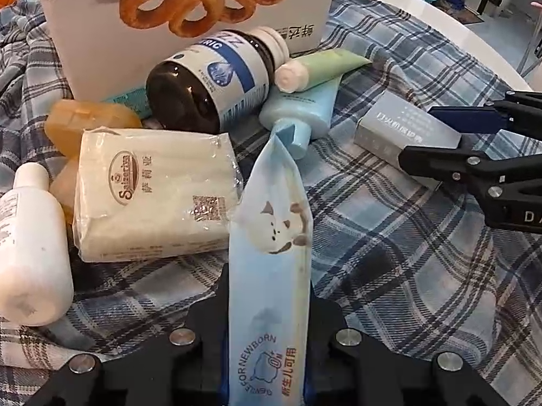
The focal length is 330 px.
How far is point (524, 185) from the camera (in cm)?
11.6
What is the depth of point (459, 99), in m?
0.255
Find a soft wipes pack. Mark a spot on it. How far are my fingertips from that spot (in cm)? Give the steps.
Where the fingertips would meet: at (264, 273), depth ≈ 13.1 cm
Soft wipes pack: at (270, 282), depth ≈ 7.8 cm
Forward = object depth - fingertip depth = 7.8 - 13.1 = -5.3 cm
Right of the fingertips ≈ 0.2 cm
Down from the fingertips ≈ -1.2 cm
Straight-line distance = √(forward² + right² + down²) = √((-5.3)² + 0.2² + (-1.2)²) = 5.4 cm
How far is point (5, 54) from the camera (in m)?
0.246
